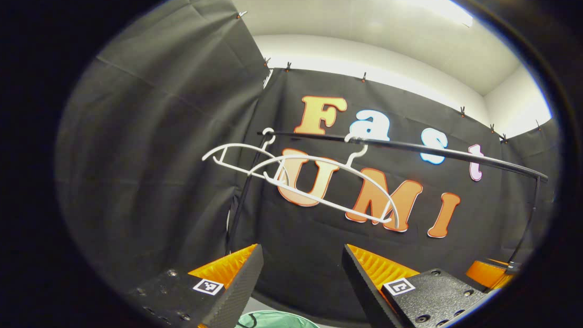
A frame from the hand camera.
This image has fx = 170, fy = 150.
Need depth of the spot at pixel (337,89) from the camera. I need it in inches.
37.0 inches
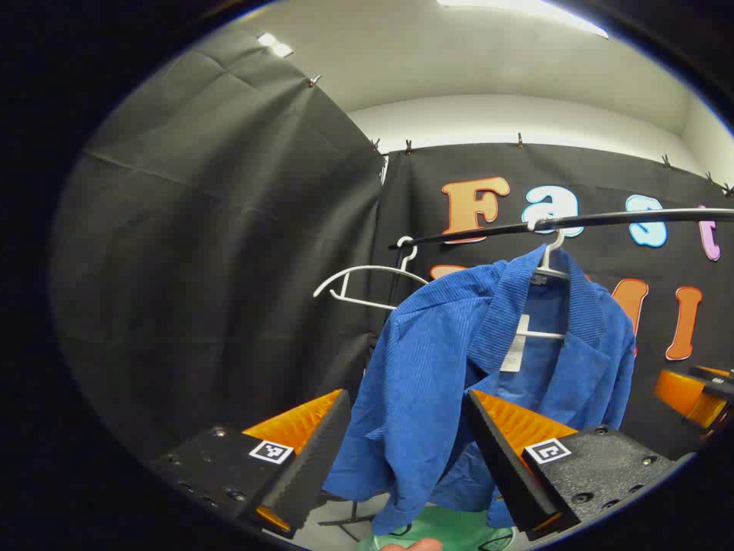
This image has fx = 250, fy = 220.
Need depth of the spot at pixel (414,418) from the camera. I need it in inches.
9.1 inches
